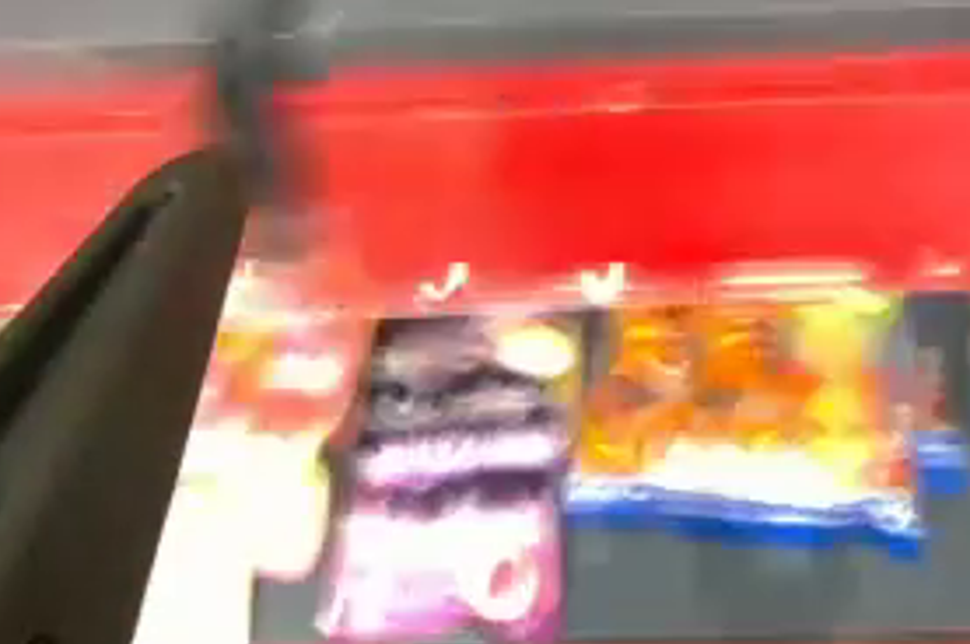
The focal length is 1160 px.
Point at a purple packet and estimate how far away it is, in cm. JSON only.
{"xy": [449, 565], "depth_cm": 48.7}
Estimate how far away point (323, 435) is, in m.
0.522
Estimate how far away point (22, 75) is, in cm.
15.8
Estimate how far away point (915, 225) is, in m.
0.172
